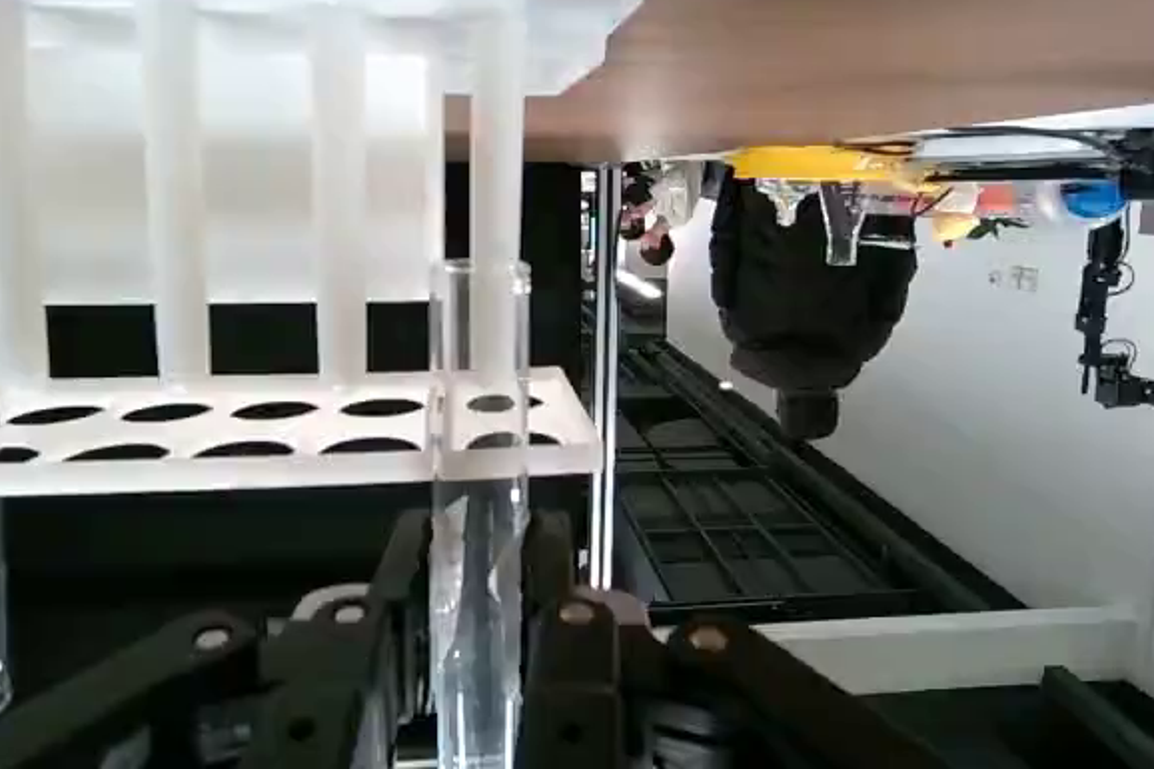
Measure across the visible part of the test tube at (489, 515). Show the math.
Actual size ≈ 1.7 cm
Opposite edges: (434, 515), (528, 515)
Apparent size = 528 - 434 = 94 px
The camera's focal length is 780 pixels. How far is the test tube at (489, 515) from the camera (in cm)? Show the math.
Depth = focal length × actual size / apparent size = 780 × 1.7 / 94 = 14.1 cm
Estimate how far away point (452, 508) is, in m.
0.138
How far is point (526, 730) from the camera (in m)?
0.078
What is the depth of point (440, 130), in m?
0.176
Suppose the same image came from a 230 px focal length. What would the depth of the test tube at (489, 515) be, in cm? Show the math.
Depth = focal length × actual size / apparent size = 230 × 1.7 / 94 = 4.2 cm
